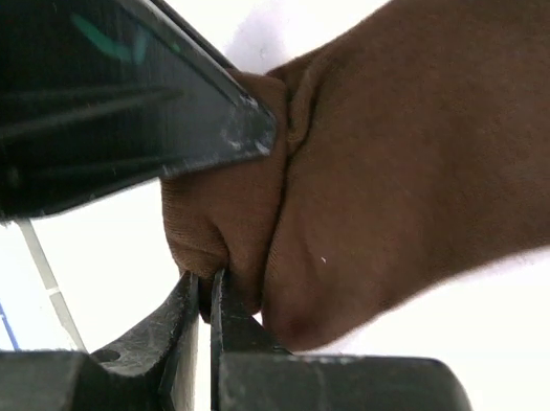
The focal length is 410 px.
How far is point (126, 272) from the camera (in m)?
0.211
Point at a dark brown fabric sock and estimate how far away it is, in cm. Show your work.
Location: (404, 178)
Edges: (327, 44), (435, 283)
Span in pixels = sqrt((435 - 327)**2 + (283 - 44)**2) = 262 px
Real span ~ 7.7 cm
Depth = focal length * real span / span in pixels = 410 * 7.7 / 262 = 12.0 cm
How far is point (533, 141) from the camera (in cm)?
9.7
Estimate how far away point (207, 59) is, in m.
0.102
